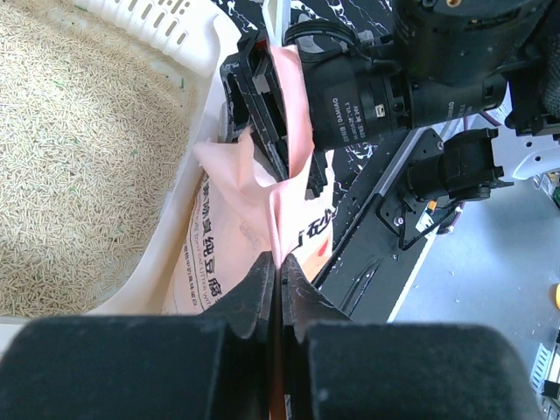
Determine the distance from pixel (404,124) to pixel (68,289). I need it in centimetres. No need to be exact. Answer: Approximately 32cm.
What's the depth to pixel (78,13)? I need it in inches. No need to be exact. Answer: It's roughly 14in from the lens.
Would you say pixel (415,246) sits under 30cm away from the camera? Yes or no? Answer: No
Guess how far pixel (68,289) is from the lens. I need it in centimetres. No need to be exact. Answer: I'd say 32cm.
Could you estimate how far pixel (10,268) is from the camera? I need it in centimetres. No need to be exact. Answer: Somewhere near 30cm.
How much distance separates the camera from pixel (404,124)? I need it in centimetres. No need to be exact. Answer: That's 20cm.
